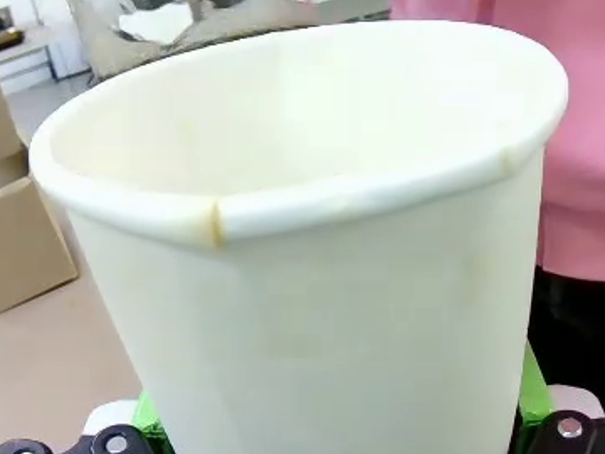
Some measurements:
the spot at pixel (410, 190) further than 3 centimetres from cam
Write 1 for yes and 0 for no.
1
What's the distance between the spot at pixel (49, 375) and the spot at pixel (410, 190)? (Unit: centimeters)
Somewhere around 36.6 centimetres.
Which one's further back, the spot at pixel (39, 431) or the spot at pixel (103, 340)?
the spot at pixel (103, 340)
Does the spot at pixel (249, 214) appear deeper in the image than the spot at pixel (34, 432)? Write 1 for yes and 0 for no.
0
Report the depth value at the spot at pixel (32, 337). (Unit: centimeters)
About 40.5 centimetres.
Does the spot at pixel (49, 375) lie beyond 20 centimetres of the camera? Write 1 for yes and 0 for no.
1
